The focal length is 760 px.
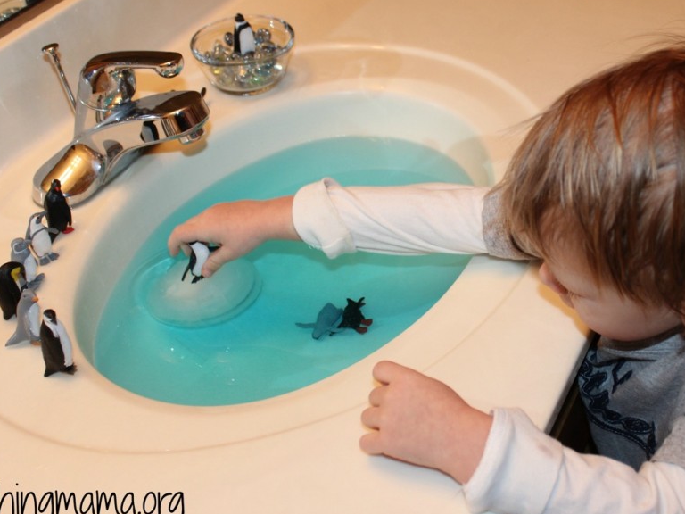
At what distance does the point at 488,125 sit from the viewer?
80 centimetres

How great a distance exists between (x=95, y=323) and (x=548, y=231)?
17.2 inches

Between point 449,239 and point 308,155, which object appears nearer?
point 449,239

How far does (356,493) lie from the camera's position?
19.6 inches

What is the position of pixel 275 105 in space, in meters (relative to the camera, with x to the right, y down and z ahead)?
(-0.08, -0.18, 0.89)

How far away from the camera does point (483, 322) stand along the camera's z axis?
603mm

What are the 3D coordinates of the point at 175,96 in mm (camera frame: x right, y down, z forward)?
(-164, -158, 760)

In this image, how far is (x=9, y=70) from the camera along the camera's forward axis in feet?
2.59

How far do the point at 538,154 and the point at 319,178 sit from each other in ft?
1.35

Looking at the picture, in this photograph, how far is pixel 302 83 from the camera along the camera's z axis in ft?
2.97

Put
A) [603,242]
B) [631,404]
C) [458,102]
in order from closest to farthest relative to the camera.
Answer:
1. [603,242]
2. [631,404]
3. [458,102]

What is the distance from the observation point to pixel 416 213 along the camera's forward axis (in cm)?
71

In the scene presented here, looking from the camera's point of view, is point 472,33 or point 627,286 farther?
point 472,33

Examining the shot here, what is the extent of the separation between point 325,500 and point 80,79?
1.56 feet

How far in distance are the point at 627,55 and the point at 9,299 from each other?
68cm

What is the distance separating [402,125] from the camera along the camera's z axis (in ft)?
2.93

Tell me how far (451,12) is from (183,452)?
659 mm

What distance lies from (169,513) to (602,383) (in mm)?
426

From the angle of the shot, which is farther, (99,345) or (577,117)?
(99,345)

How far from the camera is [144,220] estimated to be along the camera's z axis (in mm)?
826

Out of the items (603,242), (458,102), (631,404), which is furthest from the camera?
(458,102)

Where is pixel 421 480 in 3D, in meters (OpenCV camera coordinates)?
(0.05, 0.15, 0.50)

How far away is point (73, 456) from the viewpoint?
1.81ft
